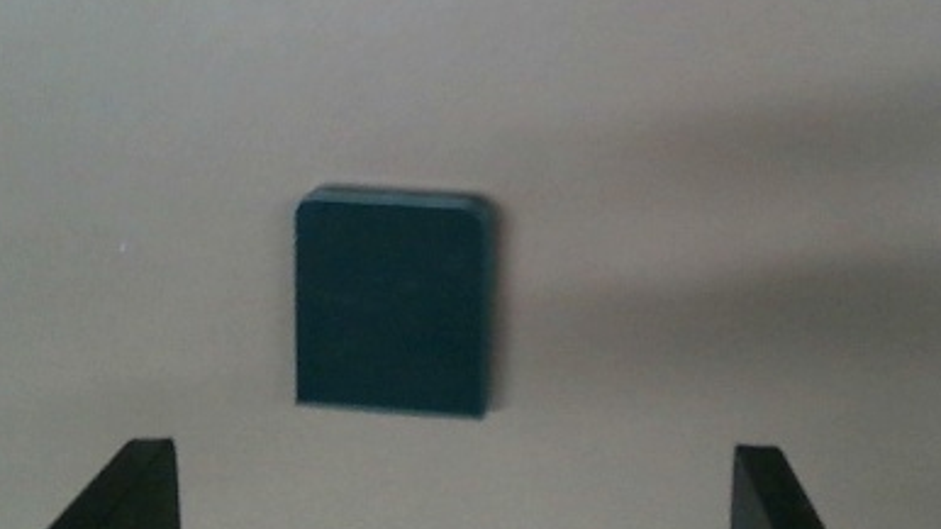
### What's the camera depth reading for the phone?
34.3 cm

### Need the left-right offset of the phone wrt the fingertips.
left by 3.5 cm

